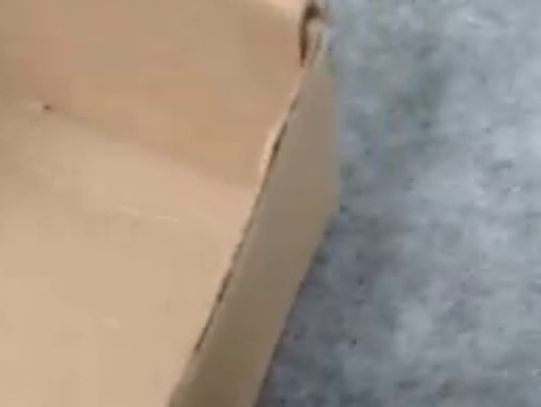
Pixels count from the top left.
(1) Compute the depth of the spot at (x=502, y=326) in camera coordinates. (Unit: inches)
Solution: Somewhere near 6.6 in.
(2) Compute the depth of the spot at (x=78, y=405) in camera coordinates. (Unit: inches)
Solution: The depth is 6.7 in.
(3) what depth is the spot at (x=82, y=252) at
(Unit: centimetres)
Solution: 18.1 cm.
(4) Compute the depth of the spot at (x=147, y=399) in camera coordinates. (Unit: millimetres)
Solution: The spot at (x=147, y=399) sits about 169 mm away.
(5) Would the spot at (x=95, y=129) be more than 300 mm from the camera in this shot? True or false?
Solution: false
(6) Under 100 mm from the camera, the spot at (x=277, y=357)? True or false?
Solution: false
